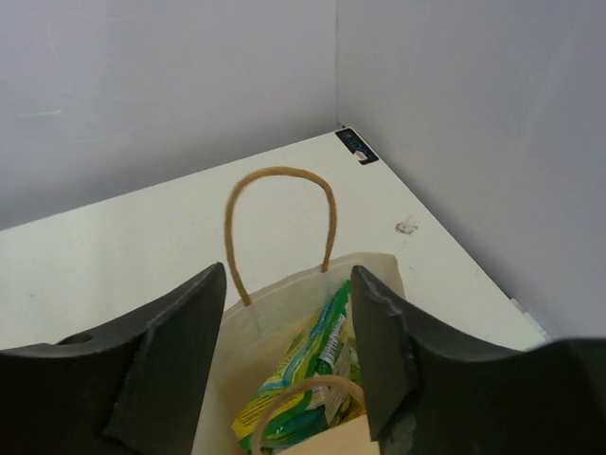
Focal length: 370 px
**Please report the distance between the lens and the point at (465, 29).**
39.0 centimeters

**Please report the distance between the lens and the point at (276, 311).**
24.7 centimeters

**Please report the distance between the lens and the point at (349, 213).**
55.9 centimeters

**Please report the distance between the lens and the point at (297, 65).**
63.1 centimeters

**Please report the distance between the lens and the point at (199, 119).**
62.9 centimeters

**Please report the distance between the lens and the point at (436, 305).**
45.0 centimeters

